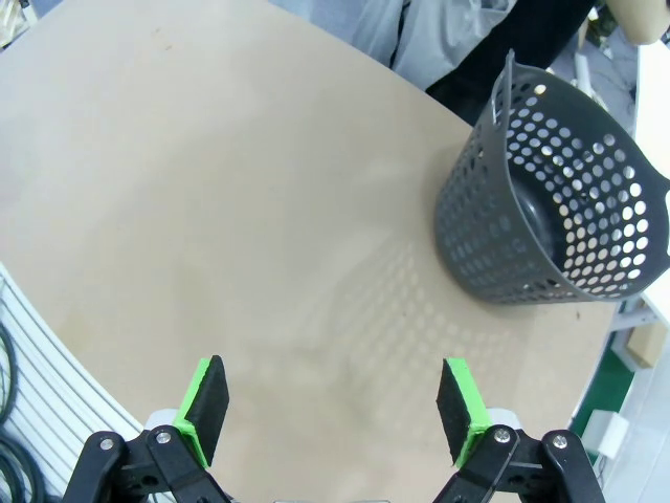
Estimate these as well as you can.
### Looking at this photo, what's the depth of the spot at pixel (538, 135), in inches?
The spot at pixel (538, 135) sits about 16.0 inches away.

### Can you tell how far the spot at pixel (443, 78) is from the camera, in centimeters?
Close to 54.3 centimeters.

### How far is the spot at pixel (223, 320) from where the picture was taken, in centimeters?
It's 40.7 centimeters away.

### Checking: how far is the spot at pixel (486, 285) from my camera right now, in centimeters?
It's roughly 40.5 centimeters from the lens.

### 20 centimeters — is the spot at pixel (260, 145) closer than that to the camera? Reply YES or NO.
NO.

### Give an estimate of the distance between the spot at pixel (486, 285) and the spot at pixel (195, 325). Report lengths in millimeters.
Looks like 330 millimeters.

